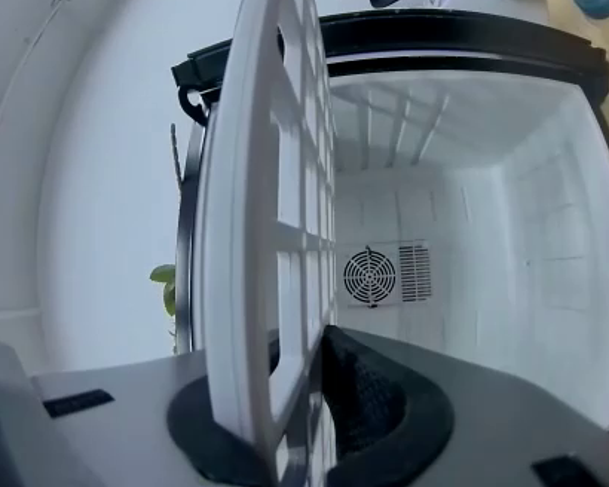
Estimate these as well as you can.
<question>Range to the surface at x=468, y=48, in centimeters?</question>
<answer>~12.9 centimeters</answer>
<question>Would the surface at x=367, y=88 be farther from the viewpoint than the surface at x=470, y=343?</question>
<answer>No</answer>
<question>am i right that the surface at x=464, y=348 is further from camera than the surface at x=352, y=72</question>
<answer>Yes</answer>
<question>the surface at x=498, y=242 further than 50 centimeters from cam</question>
<answer>No</answer>
